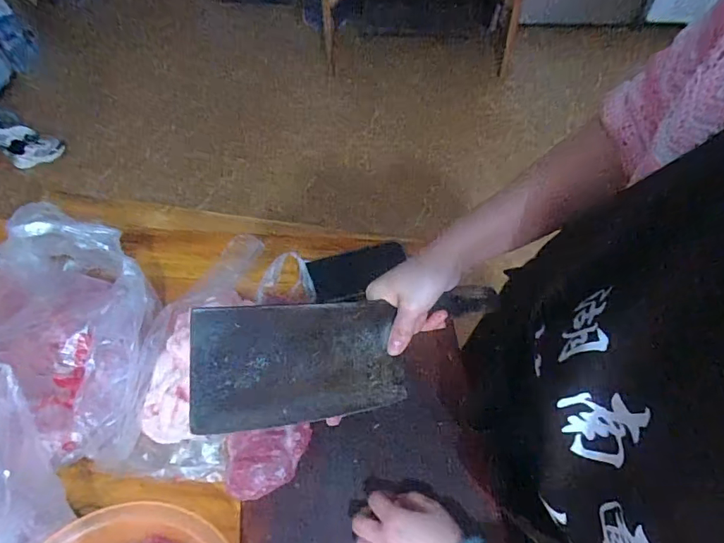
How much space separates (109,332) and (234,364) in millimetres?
244

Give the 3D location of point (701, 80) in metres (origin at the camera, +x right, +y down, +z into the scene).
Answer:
(0.171, -0.097, 0.239)

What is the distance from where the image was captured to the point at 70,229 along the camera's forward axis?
489 millimetres

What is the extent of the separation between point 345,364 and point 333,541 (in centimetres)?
20.7

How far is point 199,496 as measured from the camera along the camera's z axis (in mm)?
526

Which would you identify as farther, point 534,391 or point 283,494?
point 283,494

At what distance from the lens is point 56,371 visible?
52.2 centimetres

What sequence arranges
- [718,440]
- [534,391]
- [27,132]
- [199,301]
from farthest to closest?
[27,132] > [199,301] > [534,391] > [718,440]

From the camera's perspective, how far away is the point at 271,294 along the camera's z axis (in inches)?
25.32

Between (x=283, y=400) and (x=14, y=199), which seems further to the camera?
(x=14, y=199)

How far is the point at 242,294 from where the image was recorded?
668 millimetres

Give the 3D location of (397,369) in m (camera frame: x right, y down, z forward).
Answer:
(0.033, 0.094, 0.448)

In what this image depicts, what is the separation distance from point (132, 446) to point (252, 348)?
0.271m

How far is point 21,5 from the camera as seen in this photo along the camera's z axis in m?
1.836

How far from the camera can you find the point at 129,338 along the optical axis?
21.25 inches

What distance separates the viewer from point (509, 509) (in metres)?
0.402

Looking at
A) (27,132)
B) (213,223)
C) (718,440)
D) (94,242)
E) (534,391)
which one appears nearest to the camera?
(718,440)

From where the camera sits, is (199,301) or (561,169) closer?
(561,169)

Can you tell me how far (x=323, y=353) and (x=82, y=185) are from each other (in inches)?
65.77

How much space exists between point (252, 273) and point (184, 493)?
0.299 m

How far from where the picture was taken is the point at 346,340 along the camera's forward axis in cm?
42.1

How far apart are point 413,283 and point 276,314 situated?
12.6 centimetres

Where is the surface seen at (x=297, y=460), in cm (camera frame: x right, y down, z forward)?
(-7.2, 21.1, 51.8)
